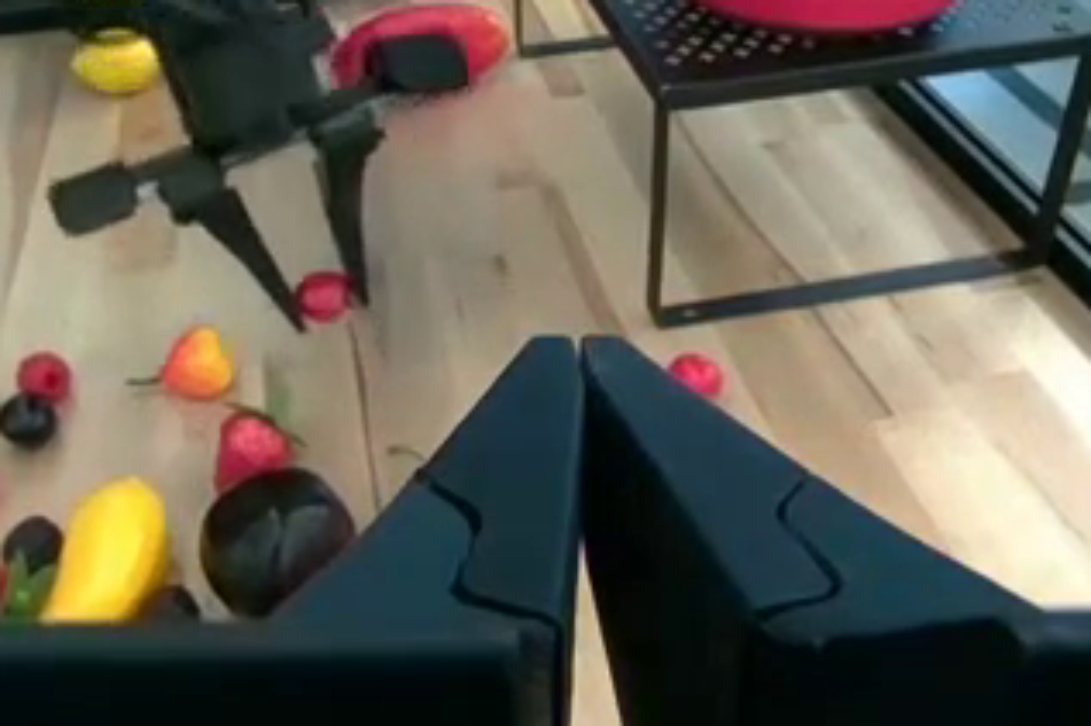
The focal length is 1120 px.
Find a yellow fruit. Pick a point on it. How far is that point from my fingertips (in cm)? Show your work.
Where the fingertips would meet: pixel (594, 404), depth ≈ 10.9 cm
Yellow fruit: pixel (108, 576), depth ≈ 40.6 cm
Ahead = object depth - fingertip depth = 40.6 - 10.9 = 29.7 cm
Right of the fingertips ≈ -14.8 cm
Down from the fingertips ≈ 11.3 cm
Total distance = √(ahead² + right² + down²) = √(29.7² + (-14.8)² + 11.3²) = 35.1 cm
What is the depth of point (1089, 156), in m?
2.099
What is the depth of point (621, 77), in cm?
76.5
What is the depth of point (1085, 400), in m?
0.495
